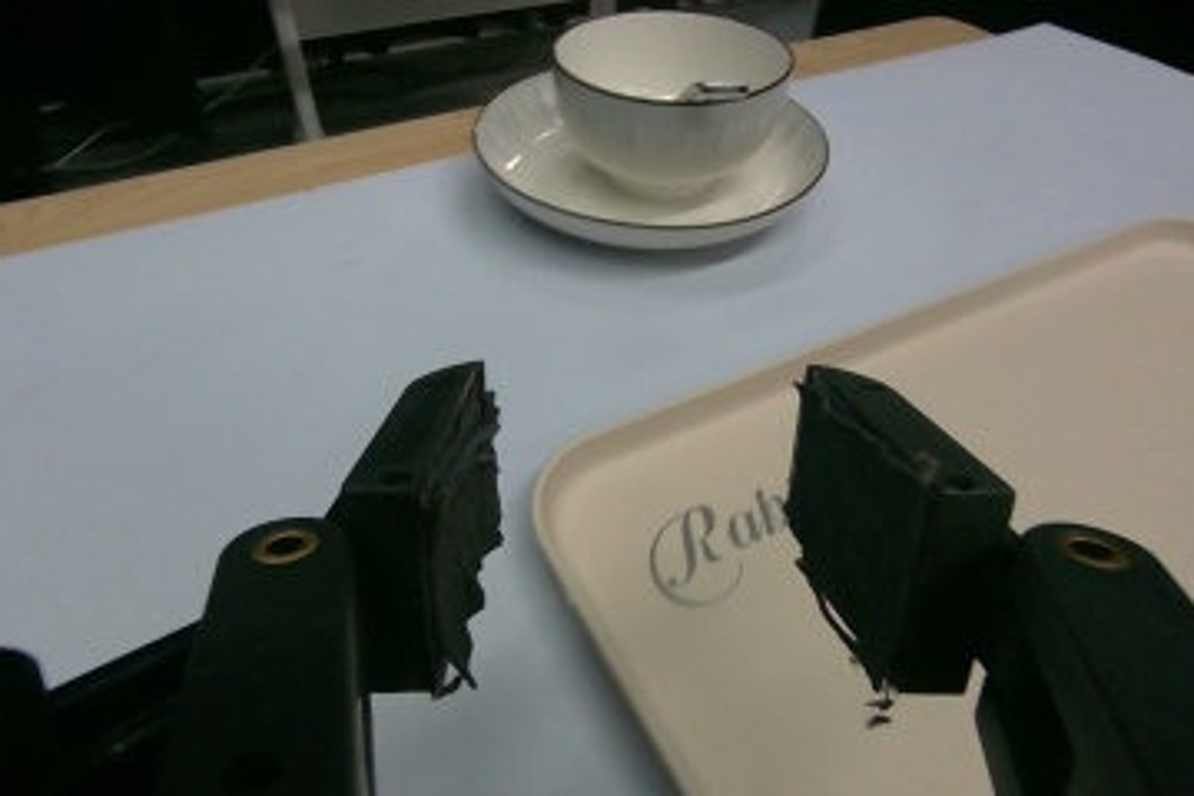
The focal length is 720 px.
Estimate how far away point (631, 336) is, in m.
0.309
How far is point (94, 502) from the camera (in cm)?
24.6
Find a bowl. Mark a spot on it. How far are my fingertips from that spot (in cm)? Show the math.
Where the fingertips would meet: at (638, 446), depth ~ 11.4 cm
Bowl: at (668, 74), depth ~ 38.6 cm
Ahead = object depth - fingertip depth = 38.6 - 11.4 = 27.2 cm
Right of the fingertips ~ 3.9 cm
Down from the fingertips ~ -18.2 cm
Total distance = sqrt(ahead**2 + right**2 + down**2) = sqrt(27.2**2 + 3.9**2 + (-18.2)**2) = 33.0 cm
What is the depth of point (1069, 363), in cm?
29.8
